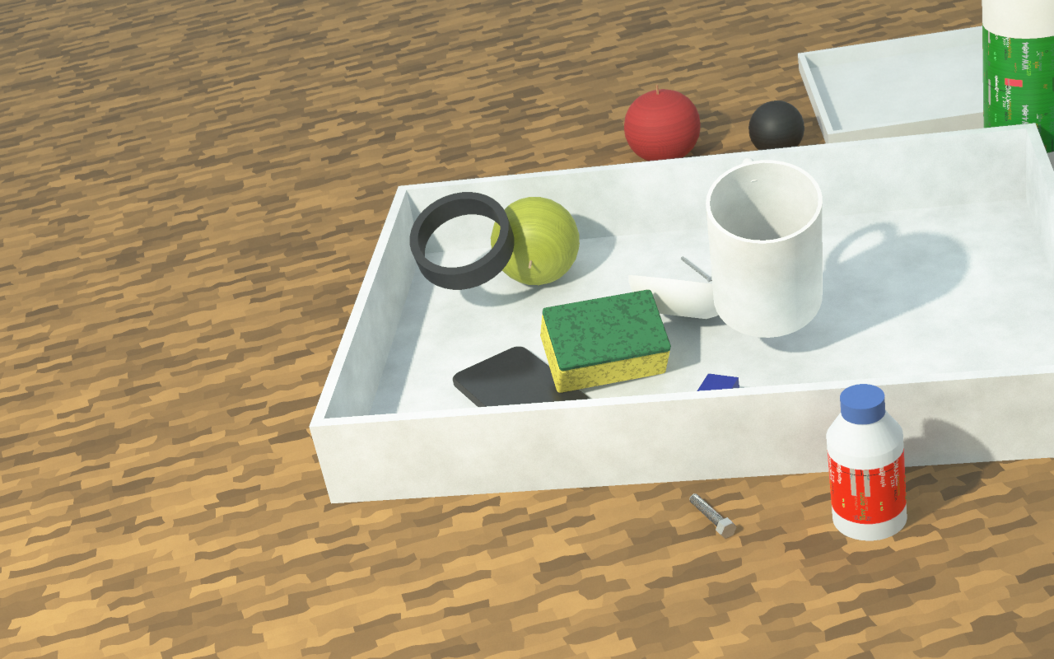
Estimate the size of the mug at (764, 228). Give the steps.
Actual size ≈ 14.2 cm
Edge pixels: (764, 161), (764, 337)
Size in pixels = 337 - 161 = 176 px
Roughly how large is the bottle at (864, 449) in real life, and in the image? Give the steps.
Actual size ≈ 11.3 cm
Edge pixels: (862, 384), (869, 539)
Size in pixels = √((869 - 862)² + (539 - 384)²) = 155 px
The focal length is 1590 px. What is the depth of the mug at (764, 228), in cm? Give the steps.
Distance = focal length × actual size / size in pixels = 1590 × 14.2 / 176 = 128.3 cm
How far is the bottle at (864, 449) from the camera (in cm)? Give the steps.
Distance = focal length × actual size / size in pixels = 1590 × 11.3 / 155 = 115.9 cm
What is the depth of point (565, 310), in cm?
131.6
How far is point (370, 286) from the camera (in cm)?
139.2
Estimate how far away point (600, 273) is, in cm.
149.1
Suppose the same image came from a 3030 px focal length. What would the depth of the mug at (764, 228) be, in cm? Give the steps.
Distance = focal length × actual size / size in pixels = 3030 × 14.2 / 176 = 244.5 cm
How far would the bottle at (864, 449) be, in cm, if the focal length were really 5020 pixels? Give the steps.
Distance = focal length × actual size / size in pixels = 5020 × 11.3 / 155 = 366.0 cm
